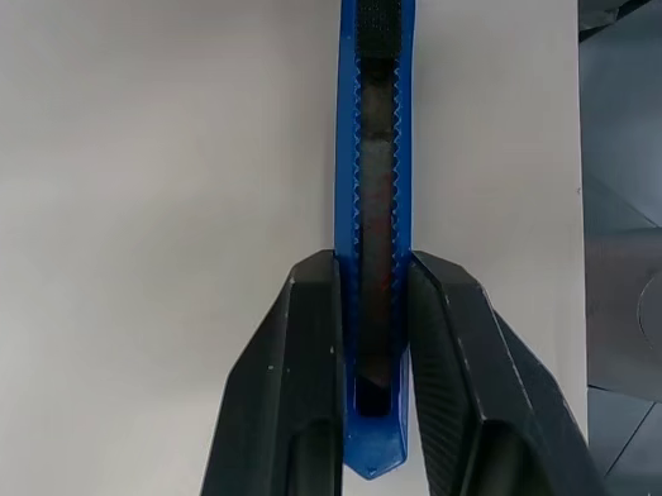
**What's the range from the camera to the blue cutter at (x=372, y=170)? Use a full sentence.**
In camera coordinates, the blue cutter at (x=372, y=170) has a depth of 9.6 centimetres.

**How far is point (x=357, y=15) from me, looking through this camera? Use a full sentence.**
From the lens, point (x=357, y=15) is about 9.7 centimetres away.

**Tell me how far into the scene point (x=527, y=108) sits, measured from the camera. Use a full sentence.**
The estimated depth of point (x=527, y=108) from the camera is 10.8 centimetres.

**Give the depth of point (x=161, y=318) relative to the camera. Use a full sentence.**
As far as I can tell, point (x=161, y=318) is 10.2 centimetres from the camera.

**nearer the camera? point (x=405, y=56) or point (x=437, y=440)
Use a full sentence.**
Checking point (x=405, y=56) against point (x=437, y=440), the one with less depth is point (x=437, y=440).

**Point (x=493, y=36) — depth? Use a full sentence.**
From the viewpoint of this photo, point (x=493, y=36) is 10.9 centimetres away.

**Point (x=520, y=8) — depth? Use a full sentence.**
Point (x=520, y=8) is at a depth of 10.9 centimetres.

